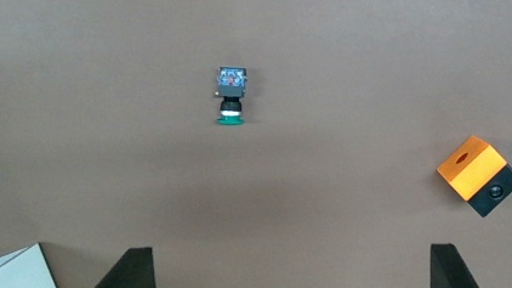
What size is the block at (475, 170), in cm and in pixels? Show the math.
Actual size ≈ 8.9 cm
Edges: (456, 149), (503, 199)
Size in the image = √((503 - 456)² + (199 - 149)²) = 69 px
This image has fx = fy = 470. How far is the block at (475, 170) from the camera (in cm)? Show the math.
Depth = focal length · actual size / size in the image = 470 · 8.9 / 69 = 60.6 cm
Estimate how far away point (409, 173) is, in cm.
67.1
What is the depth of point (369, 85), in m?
0.66
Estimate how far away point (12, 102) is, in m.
0.67
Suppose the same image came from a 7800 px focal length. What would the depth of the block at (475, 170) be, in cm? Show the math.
Depth = focal length · actual size / size in the image = 7800 · 8.9 / 69 = 1006.1 cm
